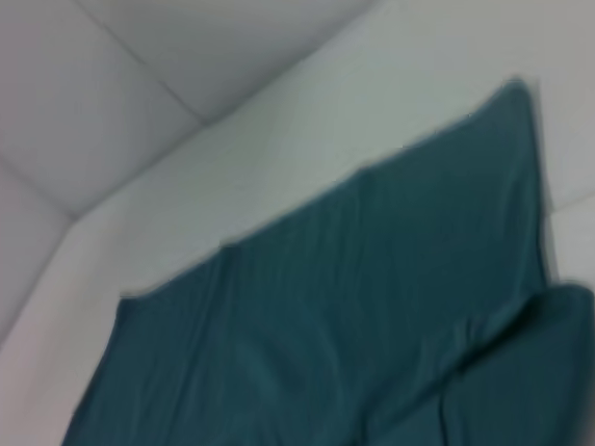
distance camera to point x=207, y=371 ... 55.1 cm
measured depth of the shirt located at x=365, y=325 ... 43.9 cm
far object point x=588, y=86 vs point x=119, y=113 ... point x=119, y=113
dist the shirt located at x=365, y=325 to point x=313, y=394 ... 5.9 cm
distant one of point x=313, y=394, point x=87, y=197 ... point x=87, y=197
